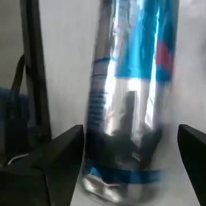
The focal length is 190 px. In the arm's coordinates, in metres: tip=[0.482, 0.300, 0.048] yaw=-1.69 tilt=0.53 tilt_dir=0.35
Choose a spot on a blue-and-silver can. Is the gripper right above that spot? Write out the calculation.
Blue-and-silver can: pixel (130, 86)
Going straight down, the gripper lands at: (133, 134)
Gap right in the picture ≈ 0.003 m
Gap up in the picture ≈ 0.025 m
Picture right, in the arm's axes = (cos(yaw), sin(yaw)) = (cos(-1.69), sin(-1.69)) = (-0.119, -0.993)
Picture up, in the arm's axes = (-sin(yaw), cos(yaw)) = (0.993, -0.119)
Move = gap right × picture right + gap up × picture up = 0.003 × (-0.119, -0.993) + 0.025 × (0.993, -0.119) = (0.024, -0.006) m
Target = tip + move = (0.482, 0.300) + (0.024, -0.006) = (0.506, 0.294) m
Length of the move = √(0.024² + (-0.006)²) = 0.025 m
Lined up (within 0.02 m)? 0.025 ≥ 0.02, so no
